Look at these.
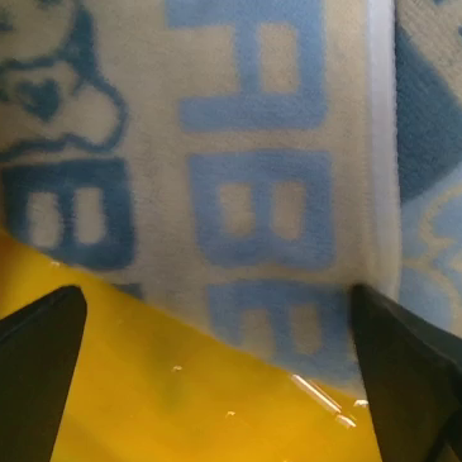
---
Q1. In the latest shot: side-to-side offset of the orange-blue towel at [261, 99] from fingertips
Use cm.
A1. Right: 1.3 cm

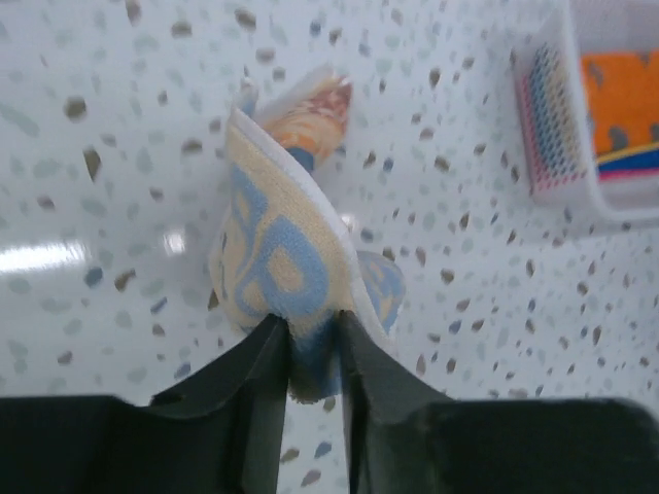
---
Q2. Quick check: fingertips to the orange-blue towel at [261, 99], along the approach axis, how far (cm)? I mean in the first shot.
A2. Roughly 2.6 cm

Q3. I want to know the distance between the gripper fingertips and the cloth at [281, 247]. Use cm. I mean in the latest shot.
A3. Roughly 3.2 cm

